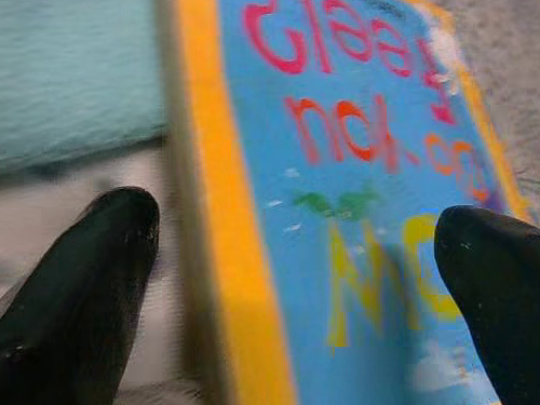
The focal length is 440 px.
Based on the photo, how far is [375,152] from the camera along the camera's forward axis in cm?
13.2

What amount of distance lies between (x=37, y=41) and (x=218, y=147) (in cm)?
4.3

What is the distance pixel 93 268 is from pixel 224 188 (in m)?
0.034

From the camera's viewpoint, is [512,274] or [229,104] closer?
[512,274]

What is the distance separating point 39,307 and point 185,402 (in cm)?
4.0

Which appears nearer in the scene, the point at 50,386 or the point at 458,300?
the point at 50,386

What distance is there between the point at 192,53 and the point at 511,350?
88mm

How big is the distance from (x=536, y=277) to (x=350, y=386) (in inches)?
1.83

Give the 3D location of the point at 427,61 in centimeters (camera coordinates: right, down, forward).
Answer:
(6.5, -5.9, 18.0)

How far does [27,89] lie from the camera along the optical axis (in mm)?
86

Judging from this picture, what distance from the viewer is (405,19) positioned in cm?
18.2

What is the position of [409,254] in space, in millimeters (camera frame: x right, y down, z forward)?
(40, 15, 125)

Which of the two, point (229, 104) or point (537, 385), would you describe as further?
point (229, 104)

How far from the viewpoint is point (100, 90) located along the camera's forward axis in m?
0.094

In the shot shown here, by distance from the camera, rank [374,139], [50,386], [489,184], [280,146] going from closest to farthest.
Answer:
[50,386], [280,146], [374,139], [489,184]

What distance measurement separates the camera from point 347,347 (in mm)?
100

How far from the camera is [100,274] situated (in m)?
0.070

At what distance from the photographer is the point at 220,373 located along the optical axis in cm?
8.1

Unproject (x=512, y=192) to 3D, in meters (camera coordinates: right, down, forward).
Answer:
(0.100, -0.004, 0.180)

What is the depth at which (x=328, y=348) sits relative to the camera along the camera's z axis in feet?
0.316

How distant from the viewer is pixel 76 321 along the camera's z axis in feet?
0.206

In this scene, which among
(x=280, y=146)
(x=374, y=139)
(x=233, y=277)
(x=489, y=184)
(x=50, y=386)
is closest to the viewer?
(x=50, y=386)

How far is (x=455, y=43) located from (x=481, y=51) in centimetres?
2.0
